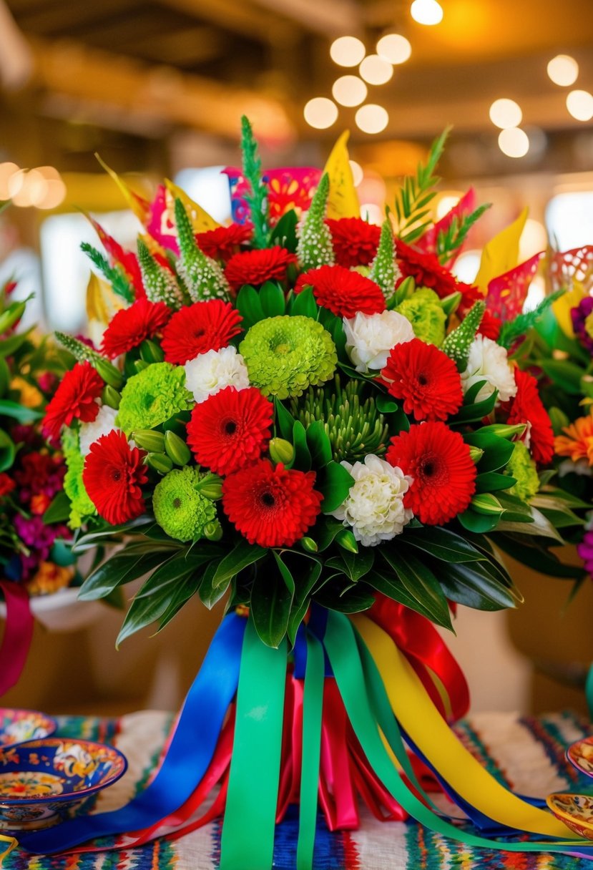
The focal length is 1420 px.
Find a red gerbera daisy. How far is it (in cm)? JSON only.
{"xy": [435, 471], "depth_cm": 125.1}
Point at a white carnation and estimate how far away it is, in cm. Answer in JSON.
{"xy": [375, 501], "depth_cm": 122.7}
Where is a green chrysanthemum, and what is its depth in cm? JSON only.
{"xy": [75, 479], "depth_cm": 136.9}
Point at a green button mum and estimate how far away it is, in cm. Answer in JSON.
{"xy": [287, 355], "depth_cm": 125.7}
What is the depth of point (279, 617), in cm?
125.0
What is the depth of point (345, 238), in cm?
136.6
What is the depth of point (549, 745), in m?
1.562
